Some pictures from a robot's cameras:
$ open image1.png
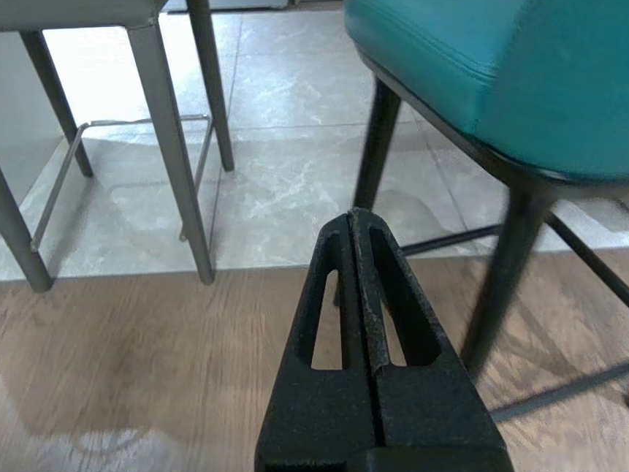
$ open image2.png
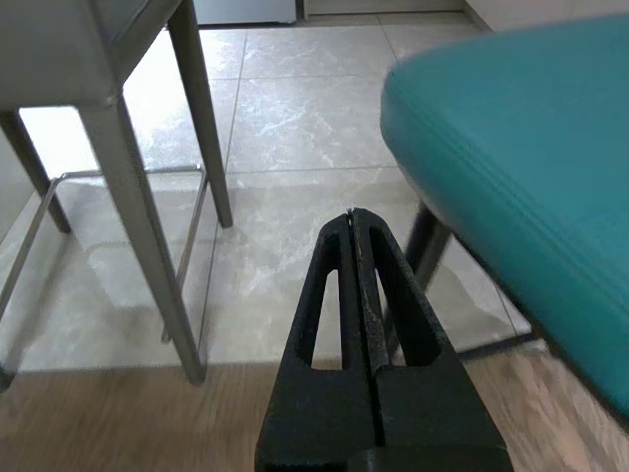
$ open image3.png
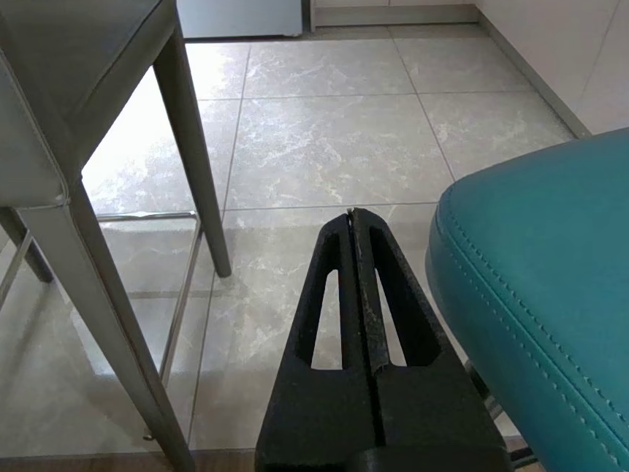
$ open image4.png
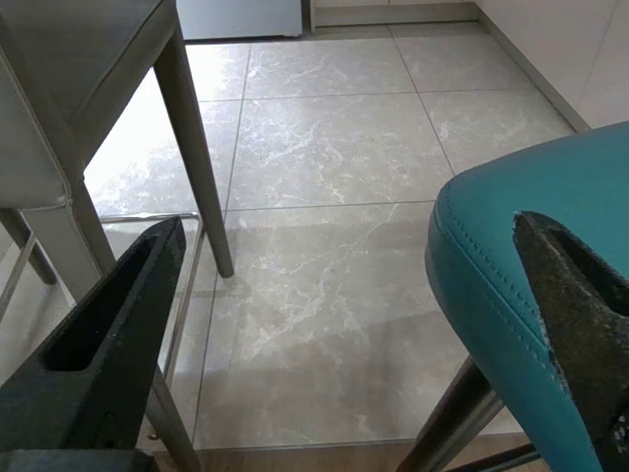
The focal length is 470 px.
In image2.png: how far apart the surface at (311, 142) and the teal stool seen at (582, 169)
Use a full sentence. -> Going straight from the surface at (311, 142) to the teal stool seen at (582, 169) covers 1.172 metres.
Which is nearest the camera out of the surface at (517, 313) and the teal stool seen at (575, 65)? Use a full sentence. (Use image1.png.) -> Between the surface at (517, 313) and the teal stool seen at (575, 65), the one that comes first in depth is the teal stool seen at (575, 65).
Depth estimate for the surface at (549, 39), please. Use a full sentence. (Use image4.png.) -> The surface at (549, 39) has a depth from the camera of 1.387 metres.
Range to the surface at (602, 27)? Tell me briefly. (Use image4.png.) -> The surface at (602, 27) sits 1.136 metres from the camera.
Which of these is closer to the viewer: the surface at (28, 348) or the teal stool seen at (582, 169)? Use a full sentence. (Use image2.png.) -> Weighing the surface at (28, 348) against the teal stool seen at (582, 169) for camera distance, the nearer is the teal stool seen at (582, 169).
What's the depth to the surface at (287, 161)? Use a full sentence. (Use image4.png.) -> From where the picture was taken, the surface at (287, 161) is about 1.302 metres away.
